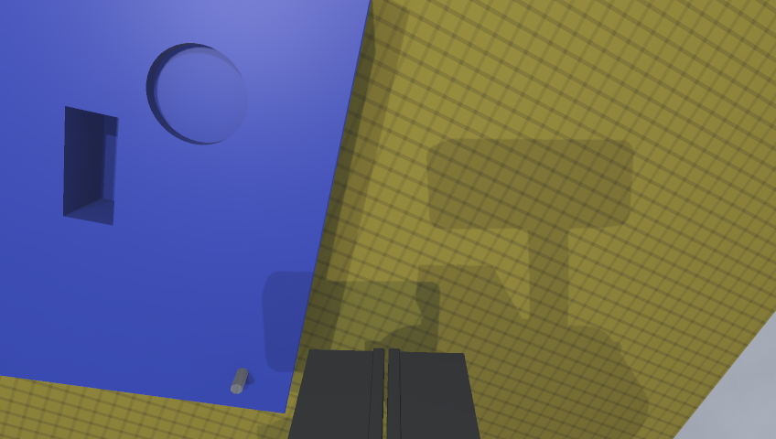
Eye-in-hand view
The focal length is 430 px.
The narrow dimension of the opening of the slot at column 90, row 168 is 1.8 cm.
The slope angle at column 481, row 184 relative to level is 0°.
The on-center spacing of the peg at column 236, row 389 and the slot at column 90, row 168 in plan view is 10.4 cm.
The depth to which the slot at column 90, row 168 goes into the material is 2.6 cm.
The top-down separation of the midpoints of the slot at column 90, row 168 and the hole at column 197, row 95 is 4.9 cm.
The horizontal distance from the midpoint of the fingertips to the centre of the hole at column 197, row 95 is 8.6 cm.
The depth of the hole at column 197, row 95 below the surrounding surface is 0.6 cm.
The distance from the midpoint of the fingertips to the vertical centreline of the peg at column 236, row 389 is 8.3 cm.
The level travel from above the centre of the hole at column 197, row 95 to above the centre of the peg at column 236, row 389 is 11.9 cm.
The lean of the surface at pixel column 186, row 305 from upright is 90°.
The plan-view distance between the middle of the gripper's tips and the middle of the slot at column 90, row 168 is 10.9 cm.
